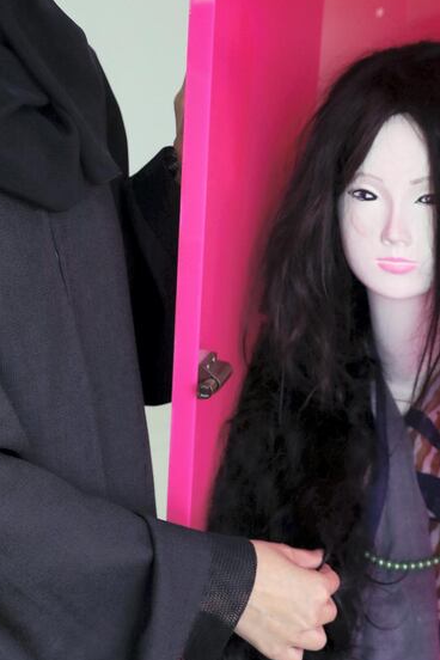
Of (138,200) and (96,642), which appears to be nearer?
(96,642)

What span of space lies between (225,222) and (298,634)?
0.36m

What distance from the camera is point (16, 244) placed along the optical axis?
102 cm

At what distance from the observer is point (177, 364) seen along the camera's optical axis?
1.10 m

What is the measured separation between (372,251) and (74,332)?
0.98 ft

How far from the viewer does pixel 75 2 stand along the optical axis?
248 cm

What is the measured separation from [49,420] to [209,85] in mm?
304

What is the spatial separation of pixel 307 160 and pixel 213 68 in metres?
0.19

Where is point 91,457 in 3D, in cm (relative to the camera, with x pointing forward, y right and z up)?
(108, -11, -11)

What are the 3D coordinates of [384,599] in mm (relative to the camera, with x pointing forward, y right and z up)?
(1258, 158, -258)

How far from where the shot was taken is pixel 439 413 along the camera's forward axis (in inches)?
50.1

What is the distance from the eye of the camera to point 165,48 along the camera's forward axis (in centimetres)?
260

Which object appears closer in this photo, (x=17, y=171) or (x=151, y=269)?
(x=17, y=171)

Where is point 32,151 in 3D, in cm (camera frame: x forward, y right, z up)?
(101, -15, 14)

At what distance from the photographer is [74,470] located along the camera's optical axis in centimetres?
107

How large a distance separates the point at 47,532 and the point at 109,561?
0.06 m

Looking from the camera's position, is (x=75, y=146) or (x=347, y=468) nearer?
(x=75, y=146)

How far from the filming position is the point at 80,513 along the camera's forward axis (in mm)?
1004

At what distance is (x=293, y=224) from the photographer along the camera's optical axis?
1215 millimetres

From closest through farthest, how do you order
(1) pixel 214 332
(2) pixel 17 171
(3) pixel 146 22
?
1. (2) pixel 17 171
2. (1) pixel 214 332
3. (3) pixel 146 22

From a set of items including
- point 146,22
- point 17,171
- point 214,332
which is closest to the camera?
point 17,171

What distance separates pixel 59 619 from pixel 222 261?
13.8 inches

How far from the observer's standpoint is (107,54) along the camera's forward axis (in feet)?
8.37
